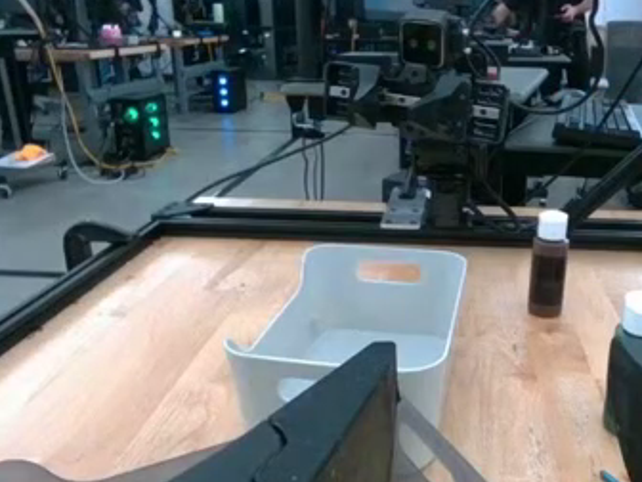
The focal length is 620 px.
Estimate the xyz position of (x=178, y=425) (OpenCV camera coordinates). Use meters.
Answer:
(-0.096, 0.128, 0.452)

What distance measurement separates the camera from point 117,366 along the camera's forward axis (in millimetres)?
534

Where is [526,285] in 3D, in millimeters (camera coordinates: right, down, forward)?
(219, 48, 636)

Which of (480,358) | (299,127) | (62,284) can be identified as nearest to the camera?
(480,358)

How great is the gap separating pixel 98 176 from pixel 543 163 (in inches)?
144.19

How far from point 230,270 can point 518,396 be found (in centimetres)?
37.5

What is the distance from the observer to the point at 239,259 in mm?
751

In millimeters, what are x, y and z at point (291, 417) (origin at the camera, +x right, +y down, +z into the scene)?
(-3, 21, 76)

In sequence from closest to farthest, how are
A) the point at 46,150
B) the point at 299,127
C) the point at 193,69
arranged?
the point at 299,127 < the point at 46,150 < the point at 193,69

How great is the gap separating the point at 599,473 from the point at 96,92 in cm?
437.3

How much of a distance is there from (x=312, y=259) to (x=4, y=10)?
4.159 m

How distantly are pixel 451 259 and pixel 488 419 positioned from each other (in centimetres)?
14.9

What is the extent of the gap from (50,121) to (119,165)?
2.001 ft

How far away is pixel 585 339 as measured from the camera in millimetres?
522

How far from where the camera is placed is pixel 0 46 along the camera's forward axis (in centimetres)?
400.1

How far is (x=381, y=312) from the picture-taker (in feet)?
1.800

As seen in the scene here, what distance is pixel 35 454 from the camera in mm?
435

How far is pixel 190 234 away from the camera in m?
0.834

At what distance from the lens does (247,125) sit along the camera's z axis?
18.030 feet

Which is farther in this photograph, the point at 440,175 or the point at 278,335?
the point at 440,175

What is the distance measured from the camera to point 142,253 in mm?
777

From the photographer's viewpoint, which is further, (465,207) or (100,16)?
(100,16)
